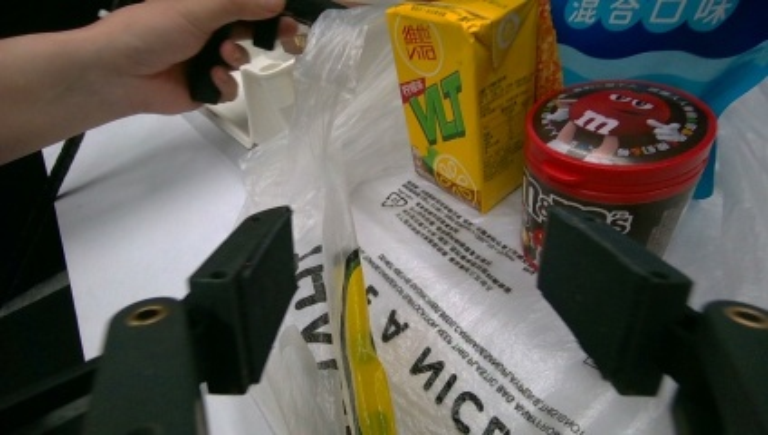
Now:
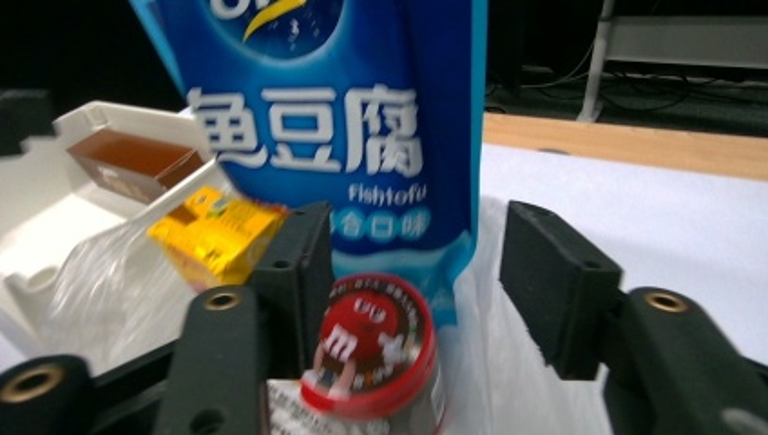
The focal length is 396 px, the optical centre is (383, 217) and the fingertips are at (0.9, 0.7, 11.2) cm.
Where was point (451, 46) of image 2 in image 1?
out of view
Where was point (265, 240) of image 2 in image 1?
[516, 19]
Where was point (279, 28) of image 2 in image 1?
out of view
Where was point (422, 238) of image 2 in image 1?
[717, 30]
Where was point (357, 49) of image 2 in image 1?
out of view
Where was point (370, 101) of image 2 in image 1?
out of view
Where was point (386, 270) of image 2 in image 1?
[645, 78]
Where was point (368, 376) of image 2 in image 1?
[636, 149]
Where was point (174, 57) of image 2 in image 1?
out of view
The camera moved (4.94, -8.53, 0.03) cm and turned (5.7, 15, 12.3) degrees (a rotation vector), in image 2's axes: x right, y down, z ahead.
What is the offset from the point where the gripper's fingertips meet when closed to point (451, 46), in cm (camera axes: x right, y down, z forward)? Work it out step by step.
Same point in image 1: out of view, so can't triangulate
Estimated depth ~ 13.2 cm
Right of the camera = (x - centre x) * depth / focal length = (451 - 383) * 13.2 / 396 = 2.3 cm
Down from the camera = (y - centre y) * depth / focal length = (46 - 217) * 13.2 / 396 = -5.7 cm
Offset = (right, down, depth) - fingertips = (2.3, -5.7, 13.2) - (0.9, 0.7, 11.2) = (1.4, -6.4, 2.0) cm
Between the fingers? no
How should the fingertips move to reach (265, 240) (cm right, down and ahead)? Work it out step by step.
Same point in image 1: (516, 19)
Lens distortion: small
Corrected for the turn = (516, 19) rotated by (-5.7, -15, -12.3) degrees = (368, 61)
Parallax in y = 61 - 240 = -179 px
Pixels from centre = 61 - 217 = -156 px
Depth = (focal length * move down - pixels from centre * move ahead) / parallax = (396 * (-8.53) - (-156) * 0.03) / (-179) = (-3377.88 - (-4.68)) / (-179) = -3373.2 / (-179) = 18.8 cm
Right of the camera = (x - centre x) * depth / focal length = (265 - 383) * 18.8 / 396 = -5.6 cm
Down from the camera = (y - centre y) * depth / focal length = (240 - 217) * 18.8 / 396 = 1.1 cm
Offset = (right, down, depth) - fingertips = (-5.6, 1.1, 18.8) - (0.9, 0.7, 11.2) = (-6.5, 0.4, 7.6) cm
Between the fingers? no
